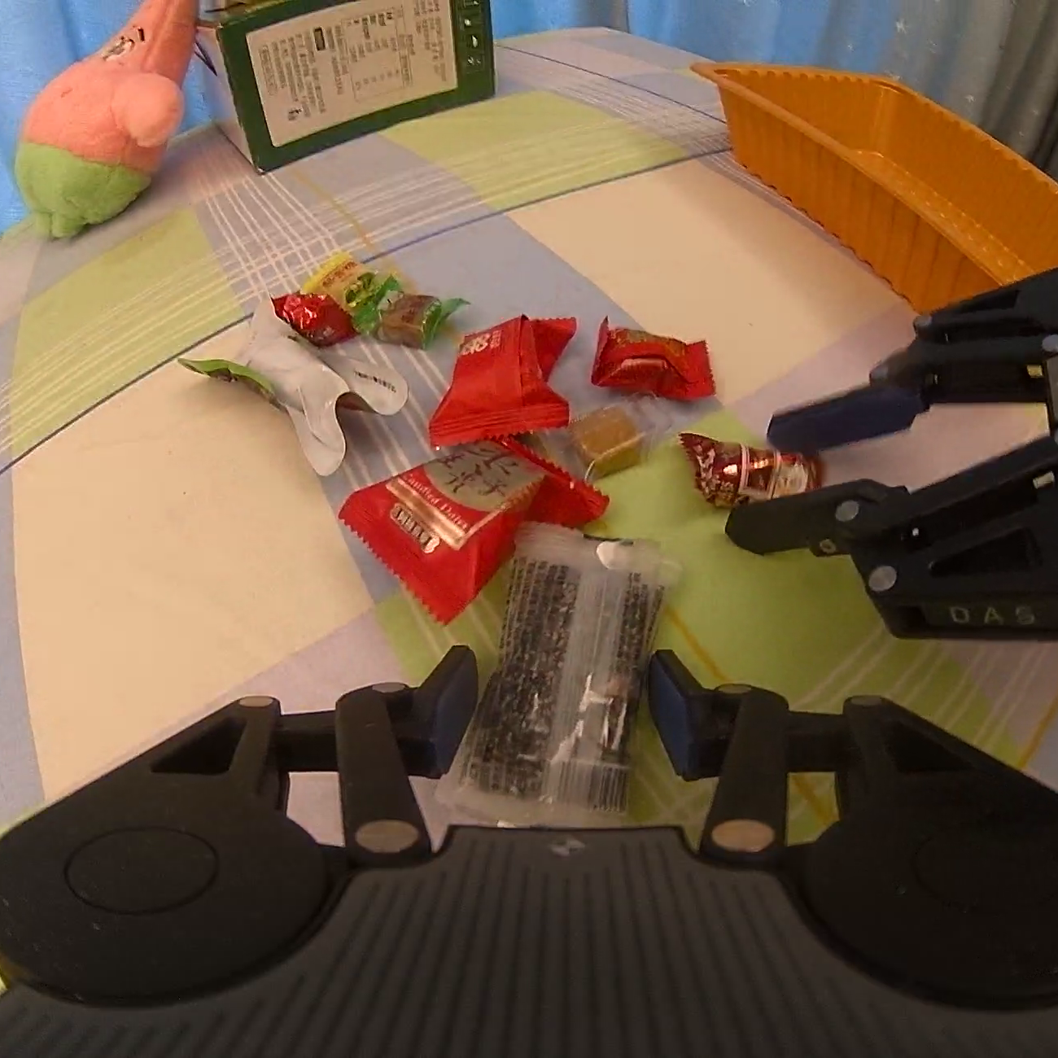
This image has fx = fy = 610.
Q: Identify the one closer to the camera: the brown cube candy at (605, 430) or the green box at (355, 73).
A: brown cube candy
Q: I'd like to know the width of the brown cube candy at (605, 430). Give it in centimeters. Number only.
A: 2.4
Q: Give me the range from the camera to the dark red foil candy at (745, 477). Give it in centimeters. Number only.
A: 19.2
